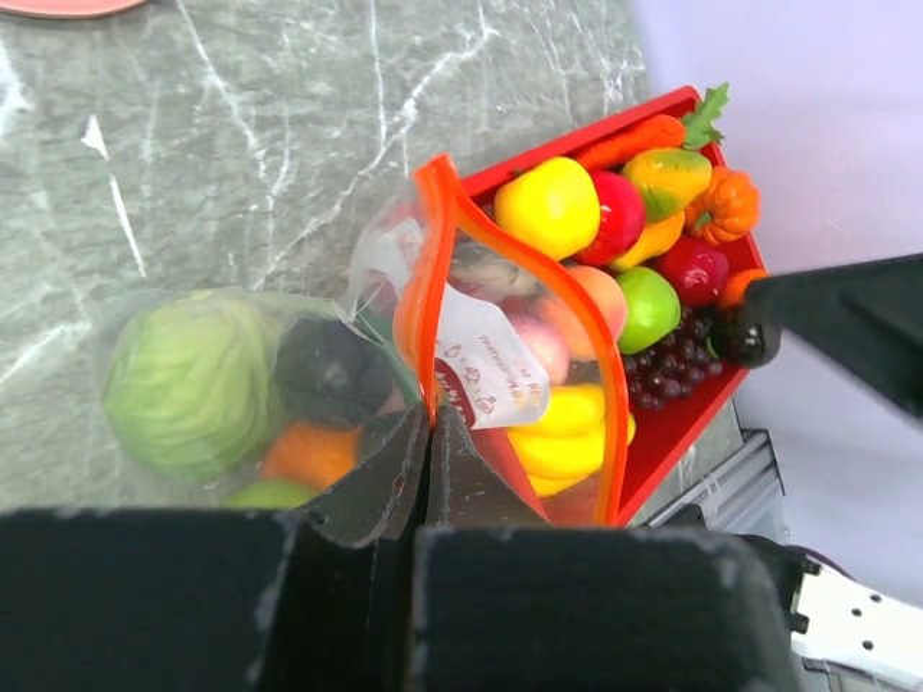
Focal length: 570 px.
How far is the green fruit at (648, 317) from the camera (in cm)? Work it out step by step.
Actual size ~ 7.1 cm
Opposite edges: (647, 268), (649, 345)
Size in the image = sqrt((649 - 647)**2 + (345 - 268)**2) = 77 px
Depth = focal length * actual size / size in the image = 570 * 7.1 / 77 = 52.6 cm
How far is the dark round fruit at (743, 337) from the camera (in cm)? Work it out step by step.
Actual size ~ 6.3 cm
Opposite edges: (716, 318), (771, 358)
Size in the image = sqrt((771 - 716)**2 + (358 - 318)**2) = 68 px
Depth = focal length * actual size / size in the image = 570 * 6.3 / 68 = 52.8 cm
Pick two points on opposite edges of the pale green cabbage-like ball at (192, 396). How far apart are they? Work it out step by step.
Actual size ~ 9.3 cm
Opposite edges: (189, 296), (195, 478)
Size in the image = sqrt((195 - 189)**2 + (478 - 296)**2) = 182 px
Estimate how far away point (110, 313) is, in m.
0.324
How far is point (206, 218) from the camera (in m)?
0.362
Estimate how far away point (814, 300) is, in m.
0.228
